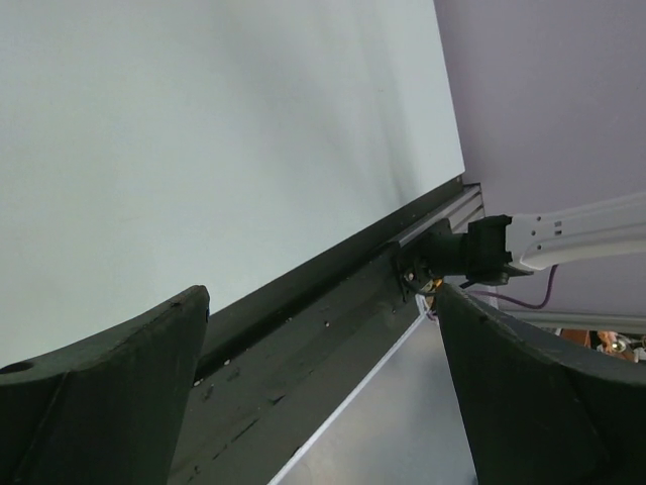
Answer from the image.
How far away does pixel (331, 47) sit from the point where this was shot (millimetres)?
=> Close to 460 millimetres.
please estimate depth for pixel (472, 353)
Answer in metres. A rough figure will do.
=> 0.11 metres.
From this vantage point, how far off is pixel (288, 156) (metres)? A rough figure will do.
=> It's roughly 0.39 metres from the lens.
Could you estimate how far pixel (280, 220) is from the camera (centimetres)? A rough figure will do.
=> Its depth is about 38 centimetres.
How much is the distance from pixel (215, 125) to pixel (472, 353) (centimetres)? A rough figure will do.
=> Looks like 29 centimetres.
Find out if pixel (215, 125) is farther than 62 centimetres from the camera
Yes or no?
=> No.
